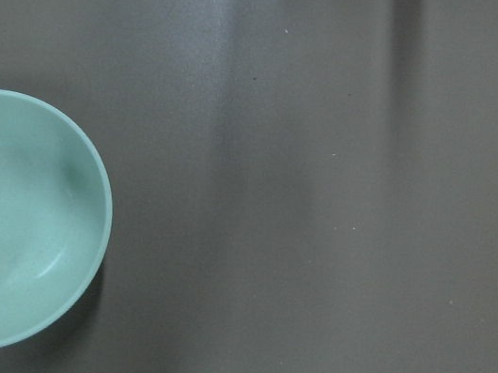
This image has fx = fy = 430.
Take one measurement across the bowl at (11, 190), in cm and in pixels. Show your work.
Actual size ≈ 13.1 cm
Edges: (11, 91), (11, 343)
Size in the image = 343 - 91 = 252 px
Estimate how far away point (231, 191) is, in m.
0.296
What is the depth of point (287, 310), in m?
0.286
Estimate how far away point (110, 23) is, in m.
0.308
